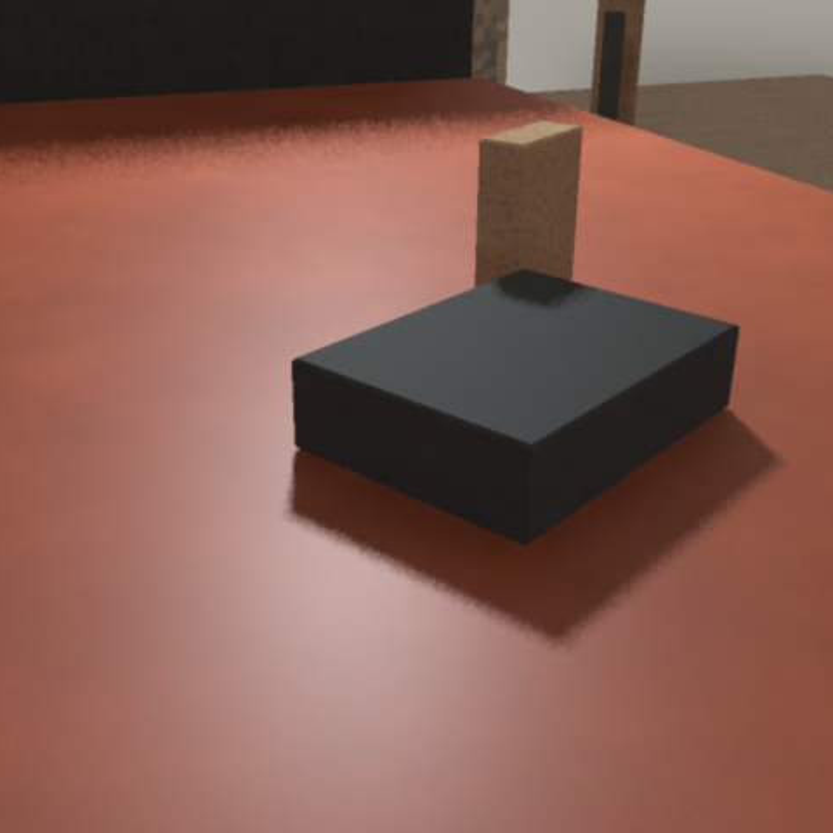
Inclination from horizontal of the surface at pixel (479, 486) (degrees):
90
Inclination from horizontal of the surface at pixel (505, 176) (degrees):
90
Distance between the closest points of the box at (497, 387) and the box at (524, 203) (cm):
0.7
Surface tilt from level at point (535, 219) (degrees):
90
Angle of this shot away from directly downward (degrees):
64
